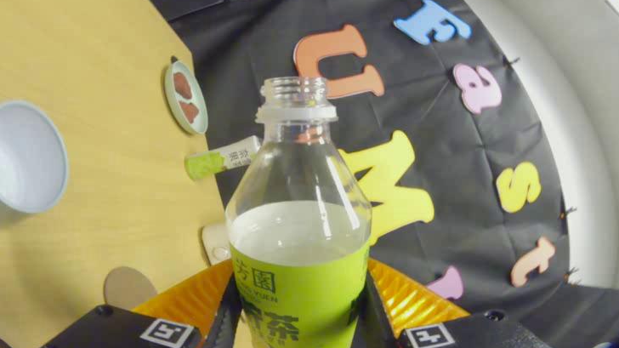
**Question:** Could you tell me how far apart the little dish seen at (185, 96) and the small green-and-white packet seen at (222, 160) really are?
[A] 18.9cm [B] 8.1cm [C] 28.8cm [D] 12.3cm
**Answer:** C

**Question:** I'm wondering how far the green label seen at (298, 315) is from the spot at (484, 87).
[A] 204.0cm [B] 115.9cm [C] 632.0cm [D] 359.1cm
**Answer:** B

**Question:** please estimate depth for the bottle seen at (298, 264)
[A] 33.4cm [B] 22.0cm [C] 14.4cm [D] 9.5cm
**Answer:** D

**Question:** For this image, determine the depth of the small green-and-white packet seen at (222, 160).
[A] 16.6cm [B] 31.2cm [C] 58.6cm
**Answer:** C

**Question:** How much farther into the scene does the little dish seen at (185, 96) lie than the small round tan disc seen at (128, 285)?
[A] 41.3cm [B] 22.7cm
**Answer:** A

**Question:** Camera-wise, the spot at (518, 246) or the green label seen at (298, 315), which is closer?
[A] the green label seen at (298, 315) [B] the spot at (518, 246)
**Answer:** A

**Question:** What's the range from the camera to the spot at (117, 55)?
[A] 39.9cm [B] 25.3cm [C] 62.8cm
**Answer:** A

**Question:** Pick the farther one: the spot at (338, 145) or the spot at (298, 280).
[A] the spot at (338, 145) [B] the spot at (298, 280)
**Answer:** A

